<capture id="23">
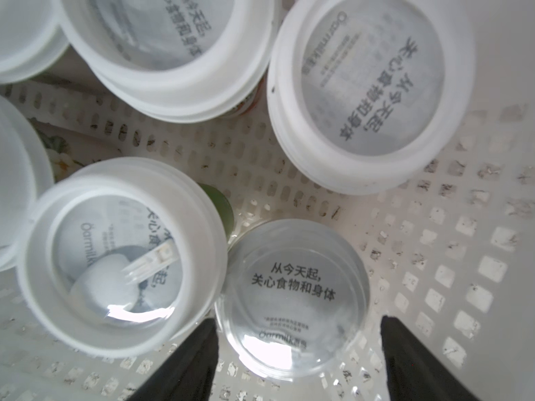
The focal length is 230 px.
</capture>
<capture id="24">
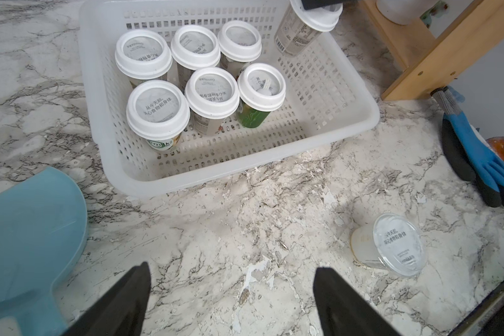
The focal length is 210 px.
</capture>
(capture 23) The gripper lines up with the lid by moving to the right.
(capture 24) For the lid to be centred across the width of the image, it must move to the right.
